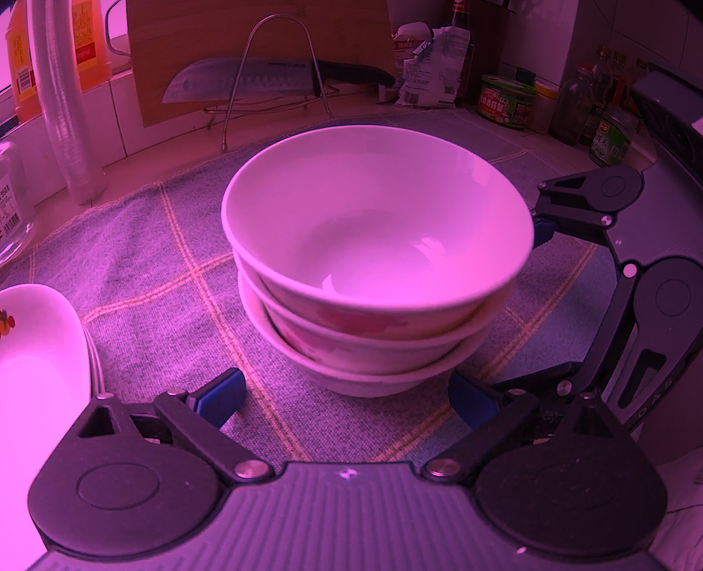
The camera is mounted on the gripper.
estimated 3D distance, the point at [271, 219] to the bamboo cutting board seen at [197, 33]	28.9 cm.
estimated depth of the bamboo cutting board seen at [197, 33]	23.2 cm.
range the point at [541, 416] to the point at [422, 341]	5.0 cm.
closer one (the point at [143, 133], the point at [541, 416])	The point at [541, 416].
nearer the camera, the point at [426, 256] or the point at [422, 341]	The point at [422, 341].
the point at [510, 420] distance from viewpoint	8.0 cm.
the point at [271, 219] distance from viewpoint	13.4 cm.
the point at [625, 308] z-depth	10.3 cm.
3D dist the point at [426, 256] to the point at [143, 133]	39.3 cm.
